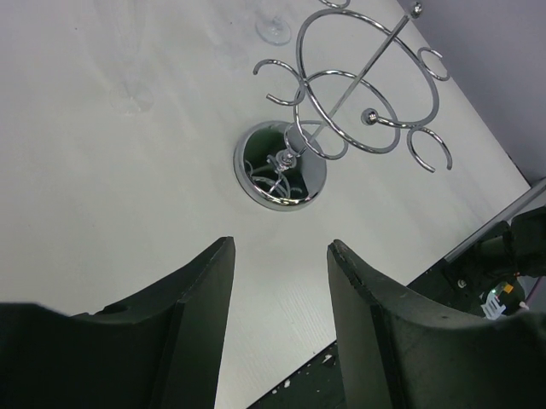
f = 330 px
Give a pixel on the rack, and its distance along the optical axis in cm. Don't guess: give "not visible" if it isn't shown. (x=287, y=159), 50.1 centimeters
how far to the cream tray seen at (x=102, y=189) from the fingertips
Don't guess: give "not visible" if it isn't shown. not visible
